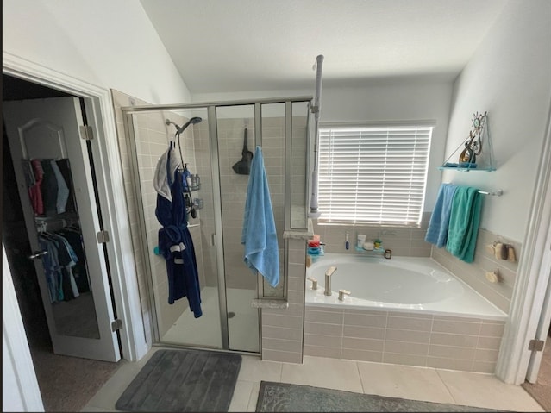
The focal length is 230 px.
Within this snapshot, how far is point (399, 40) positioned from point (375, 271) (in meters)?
2.12

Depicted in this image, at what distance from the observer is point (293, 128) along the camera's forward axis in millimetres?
1418

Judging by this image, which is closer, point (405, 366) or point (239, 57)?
point (405, 366)

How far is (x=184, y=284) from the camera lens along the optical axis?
5.45ft

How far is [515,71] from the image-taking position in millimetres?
1526

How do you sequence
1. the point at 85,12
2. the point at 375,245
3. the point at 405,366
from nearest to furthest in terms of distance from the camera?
1. the point at 85,12
2. the point at 405,366
3. the point at 375,245

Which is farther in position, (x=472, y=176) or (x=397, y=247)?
(x=397, y=247)

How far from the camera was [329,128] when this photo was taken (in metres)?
2.42

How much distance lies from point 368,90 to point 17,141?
2.82 metres

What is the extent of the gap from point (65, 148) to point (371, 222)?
2.71m

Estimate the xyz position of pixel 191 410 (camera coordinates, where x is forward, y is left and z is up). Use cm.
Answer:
(62, 23, -56)

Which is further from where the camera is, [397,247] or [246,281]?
[397,247]

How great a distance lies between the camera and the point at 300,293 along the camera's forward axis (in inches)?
62.9

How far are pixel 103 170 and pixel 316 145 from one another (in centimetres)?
143

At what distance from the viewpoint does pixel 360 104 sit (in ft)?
7.68

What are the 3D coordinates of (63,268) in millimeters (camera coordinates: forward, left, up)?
(1605, 1505, -440)

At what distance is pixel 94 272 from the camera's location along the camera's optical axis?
1556 millimetres

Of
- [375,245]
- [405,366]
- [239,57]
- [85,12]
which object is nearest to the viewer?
[85,12]

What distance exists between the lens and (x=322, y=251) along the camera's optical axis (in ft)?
7.93

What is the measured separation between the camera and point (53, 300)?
164cm

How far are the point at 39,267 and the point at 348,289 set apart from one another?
2631 millimetres

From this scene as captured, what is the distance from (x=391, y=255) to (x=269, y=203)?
1.78m

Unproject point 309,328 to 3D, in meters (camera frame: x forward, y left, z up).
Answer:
(1.72, -0.26, -0.93)
